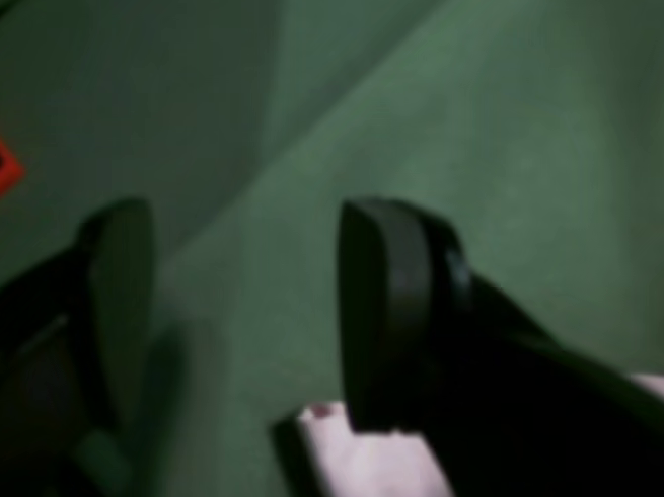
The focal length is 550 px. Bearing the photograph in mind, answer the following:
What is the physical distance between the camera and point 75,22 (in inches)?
6.92

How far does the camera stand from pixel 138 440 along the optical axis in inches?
6.33

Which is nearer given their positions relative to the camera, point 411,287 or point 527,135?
point 411,287

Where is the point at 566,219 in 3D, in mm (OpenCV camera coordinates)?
(73, -9, 188)

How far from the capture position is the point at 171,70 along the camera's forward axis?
0.178m

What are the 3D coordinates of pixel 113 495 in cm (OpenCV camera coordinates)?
(-6.7, 7.6, 15.8)

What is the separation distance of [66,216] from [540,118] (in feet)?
0.515

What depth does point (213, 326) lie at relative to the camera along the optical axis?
16.9 cm

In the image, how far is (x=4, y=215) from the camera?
0.537 ft

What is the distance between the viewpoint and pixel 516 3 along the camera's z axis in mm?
199

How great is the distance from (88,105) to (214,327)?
0.083 m

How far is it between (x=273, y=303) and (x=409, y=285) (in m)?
0.095

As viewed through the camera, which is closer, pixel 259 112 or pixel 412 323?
pixel 412 323

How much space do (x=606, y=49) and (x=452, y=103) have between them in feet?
0.183

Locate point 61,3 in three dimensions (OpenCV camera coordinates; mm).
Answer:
(-91, -82, 176)

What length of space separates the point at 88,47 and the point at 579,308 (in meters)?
0.179

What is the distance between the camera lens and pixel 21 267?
0.532 feet

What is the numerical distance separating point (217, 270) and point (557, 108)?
0.123 metres

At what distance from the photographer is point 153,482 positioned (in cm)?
16.0

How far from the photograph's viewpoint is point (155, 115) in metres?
0.175

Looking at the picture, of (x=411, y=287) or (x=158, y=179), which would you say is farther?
(x=158, y=179)
